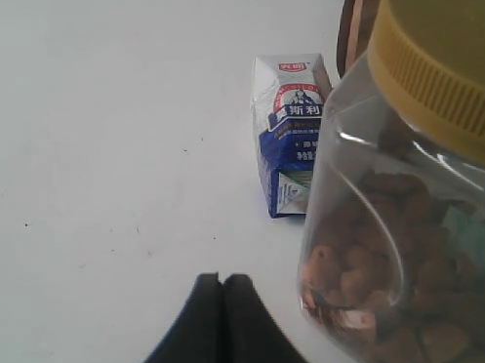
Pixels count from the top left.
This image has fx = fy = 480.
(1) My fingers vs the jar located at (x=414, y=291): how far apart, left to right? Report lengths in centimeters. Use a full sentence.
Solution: The TCP must translate sideways to align with the jar located at (x=414, y=291), by 6.2 cm right.
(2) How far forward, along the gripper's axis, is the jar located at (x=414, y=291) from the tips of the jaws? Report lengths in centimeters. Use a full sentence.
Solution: The gripper's remaining advance to be level with the jar located at (x=414, y=291) is 3.3 cm.
